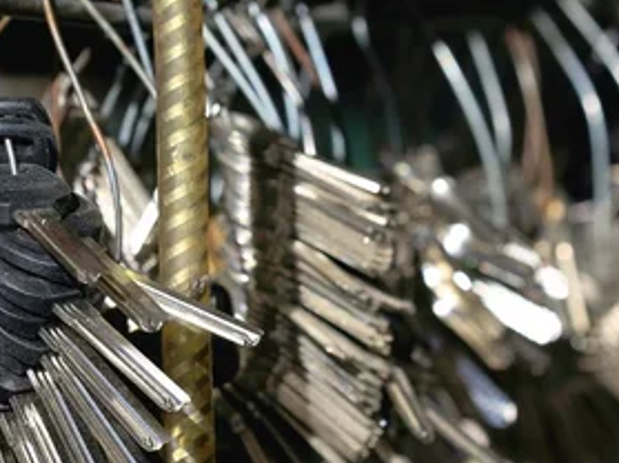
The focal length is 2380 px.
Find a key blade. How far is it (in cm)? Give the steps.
Position in the image: (92, 266)
Edge pixels: (16, 211), (160, 324)
Apparent span = √((160 − 16)² + (324 − 211)²) = 183 px
Real span ≈ 3.7 cm
Distance = focal length × real span / apparent span = 2380 × 3.7 / 183 = 48.1 cm
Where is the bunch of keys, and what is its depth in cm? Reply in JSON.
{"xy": [322, 348], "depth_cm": 60.3}
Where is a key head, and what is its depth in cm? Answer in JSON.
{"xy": [9, 191], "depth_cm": 49.5}
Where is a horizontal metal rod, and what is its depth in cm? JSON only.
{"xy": [3, 1], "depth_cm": 55.7}
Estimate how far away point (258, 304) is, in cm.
60.6
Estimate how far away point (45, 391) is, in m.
0.50
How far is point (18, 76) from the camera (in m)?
0.65
